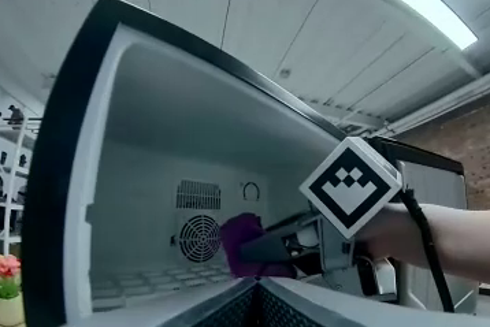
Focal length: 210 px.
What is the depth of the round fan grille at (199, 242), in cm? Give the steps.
True span ~ 8.0 cm
Endpoints: (199, 215), (199, 262)
Span in pixels = 262 - 215 = 47 px
Distance = focal length * true span / span in pixels = 210 * 8.0 / 47 = 35.7 cm
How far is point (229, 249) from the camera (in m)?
0.262
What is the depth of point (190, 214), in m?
0.336
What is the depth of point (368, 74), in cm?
235.4
